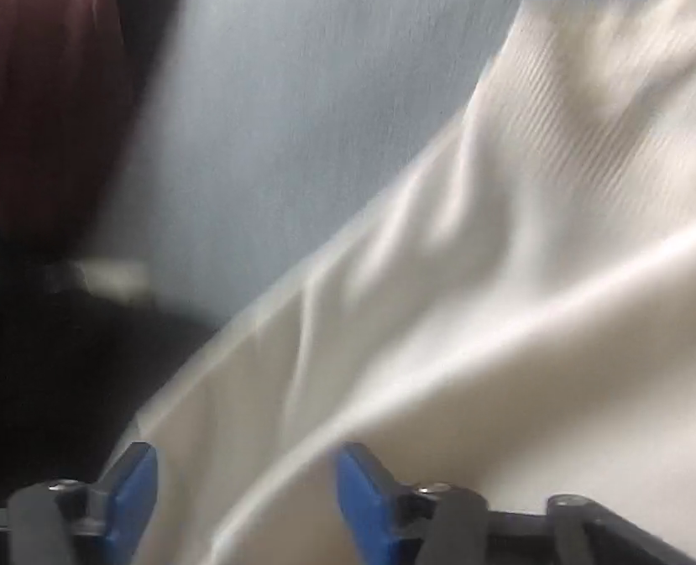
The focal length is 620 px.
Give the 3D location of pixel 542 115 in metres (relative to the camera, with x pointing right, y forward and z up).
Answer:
(0.051, 0.154, 0.043)

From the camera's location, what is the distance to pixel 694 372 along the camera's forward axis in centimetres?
11.5

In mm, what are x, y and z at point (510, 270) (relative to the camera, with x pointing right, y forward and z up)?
(43, 161, 3)

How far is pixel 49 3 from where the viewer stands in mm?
558

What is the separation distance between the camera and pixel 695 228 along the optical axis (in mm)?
122

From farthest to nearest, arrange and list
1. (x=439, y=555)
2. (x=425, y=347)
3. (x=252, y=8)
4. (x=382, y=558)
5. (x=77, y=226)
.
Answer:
(x=77, y=226) > (x=252, y=8) > (x=425, y=347) > (x=382, y=558) > (x=439, y=555)

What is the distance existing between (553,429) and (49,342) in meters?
0.350

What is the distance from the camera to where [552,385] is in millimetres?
140

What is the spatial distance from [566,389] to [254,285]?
170mm

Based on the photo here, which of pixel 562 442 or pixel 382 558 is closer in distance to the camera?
pixel 382 558

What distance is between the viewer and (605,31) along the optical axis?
150mm

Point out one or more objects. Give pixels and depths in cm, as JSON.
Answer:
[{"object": "white garment", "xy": [611, 300], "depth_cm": 13.6}]

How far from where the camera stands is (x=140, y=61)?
0.575m

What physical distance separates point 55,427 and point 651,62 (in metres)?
0.369

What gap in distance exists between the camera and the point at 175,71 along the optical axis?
1.532 ft

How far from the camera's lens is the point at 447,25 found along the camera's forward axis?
0.684ft

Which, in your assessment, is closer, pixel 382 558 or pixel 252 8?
pixel 382 558

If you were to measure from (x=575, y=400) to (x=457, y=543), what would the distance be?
65mm
